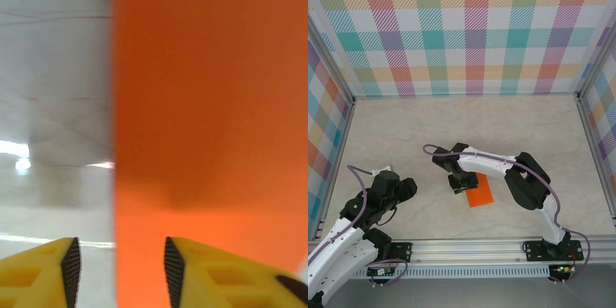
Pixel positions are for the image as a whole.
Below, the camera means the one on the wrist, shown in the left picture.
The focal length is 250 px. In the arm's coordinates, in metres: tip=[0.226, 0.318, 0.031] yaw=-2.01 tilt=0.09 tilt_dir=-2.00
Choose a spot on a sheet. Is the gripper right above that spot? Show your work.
Sheet: pixel (217, 115)
Spot straight below the gripper: (117, 214)
Error right in the picture ≈ 0.038 m
Error up in the picture ≈ 0.043 m
Picture right, in the arm's axes = (cos(yaw), sin(yaw)) = (cos(-2.01), sin(-2.01)) = (-0.425, -0.905)
Picture up, in the arm's axes = (-sin(yaw), cos(yaw)) = (0.905, -0.425)
Move = error right × picture right + error up × picture up = 0.038 × (-0.425, -0.905) + 0.043 × (0.905, -0.425) = (0.023, -0.053) m
Target = tip + move = (0.226, 0.318) + (0.023, -0.053) = (0.249, 0.265) m
Length of the move = √(0.023² + (-0.053)²) = 0.058 m
Lined up (within 0.02 m)? 0.058 ≥ 0.02, so no
